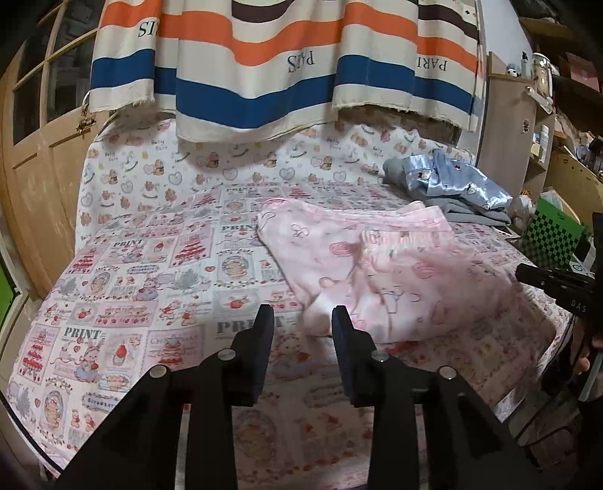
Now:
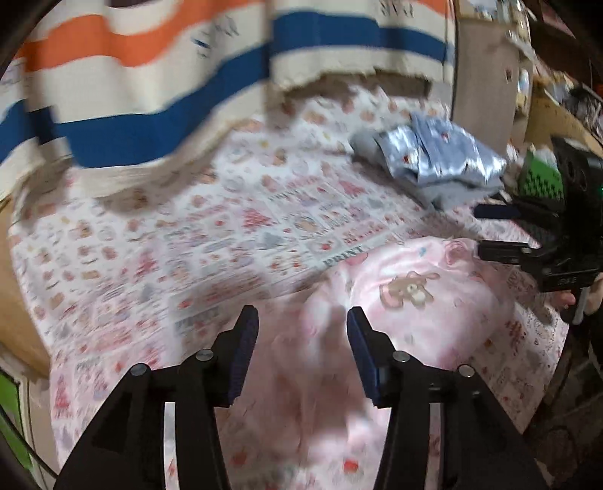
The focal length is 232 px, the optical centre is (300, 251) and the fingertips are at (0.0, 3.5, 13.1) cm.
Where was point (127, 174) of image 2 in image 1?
[219, 130]
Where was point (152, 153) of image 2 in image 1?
[241, 124]
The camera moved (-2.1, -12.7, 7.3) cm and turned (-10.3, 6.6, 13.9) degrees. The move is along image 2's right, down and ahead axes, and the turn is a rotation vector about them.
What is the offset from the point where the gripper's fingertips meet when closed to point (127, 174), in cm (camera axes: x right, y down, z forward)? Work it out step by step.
Same point in image 1: (219, 130)
Lens distortion: too large to triangulate
Depth: about 21.1 cm
Right of the camera: about -20.8 cm
Down from the camera: about -9.3 cm
Offset = (right, down, depth) - fingertips = (-20.8, -9.3, 21.1) - (0.0, 3.5, 13.1) = (-20.8, -12.8, 8.0) cm
Between the fingers? no
